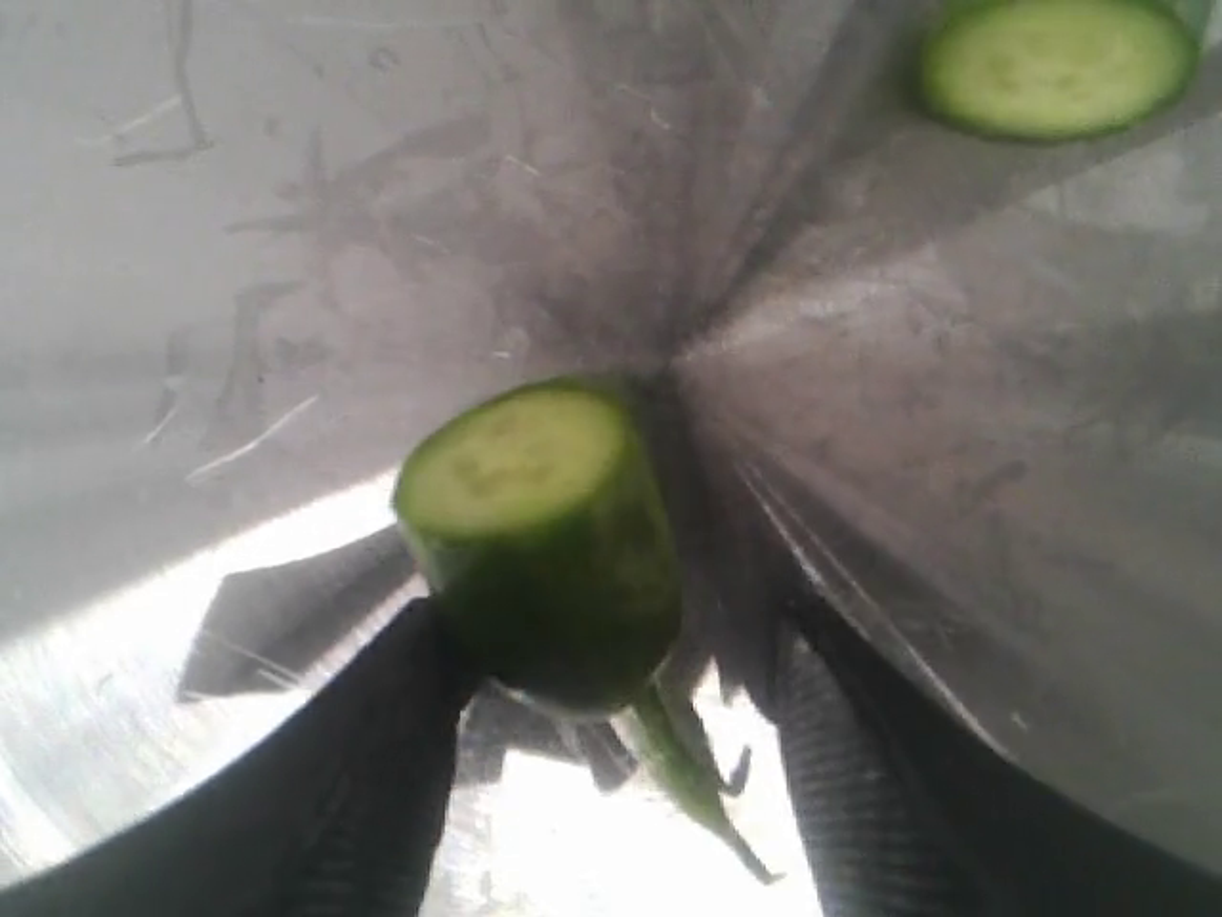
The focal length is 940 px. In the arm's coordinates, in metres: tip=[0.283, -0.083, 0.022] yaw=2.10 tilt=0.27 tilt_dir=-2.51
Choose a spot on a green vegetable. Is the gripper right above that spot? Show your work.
Green vegetable: pixel (545, 553)
Spot straight below the gripper: (620, 666)
Offset right in the picture ≈ -0.007 m
Offset up in the picture ≈ 0.019 m
Picture right, in the arm's axes = (cos(yaw), sin(yaw)) = (cos(2.10), sin(2.10)) = (-0.505, 0.863)
Picture up, in the arm's axes = (-sin(yaw), cos(yaw)) = (-0.863, -0.505)
Move = offset right × picture right + offset up × picture up = -0.007 × (-0.505, 0.863) + 0.019 × (-0.863, -0.505) = (-0.013, -0.016) m
Target = tip + move = (0.283, -0.083) + (-0.013, -0.016) = (0.270, -0.099) m
Length of the move = √((-0.013)² + (-0.016)²) = 0.021 m
Lined up (within 0.02 m)? 0.021 ≥ 0.02, so no
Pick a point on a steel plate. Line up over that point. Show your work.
Steel plate: pixel (285, 230)
Spot straight below the gripper: (620, 666)
Offset right in the picture ≈ -0.043 m
Offset up in the picture ≈ 0.054 m
Picture right, in the arm's axes = (cos(yaw), sin(yaw)) = (cos(2.10), sin(2.10)) = (-0.505, 0.863)
Picture up, in the arm's axes = (-sin(yaw), cos(yaw)) = (-0.863, -0.505)
Move = offset right × picture right + offset up × picture up = -0.043 × (-0.505, 0.863) + 0.054 × (-0.863, -0.505) = (-0.025, -0.064) m
Target = tip + move = (0.283, -0.083) + (-0.025, -0.064) = (0.258, -0.147) m
Length of the move = √((-0.025)² + (-0.064)²) = 0.069 m
Lined up before the move (within 0.02 m)? 0.069 ≥ 0.02, so no
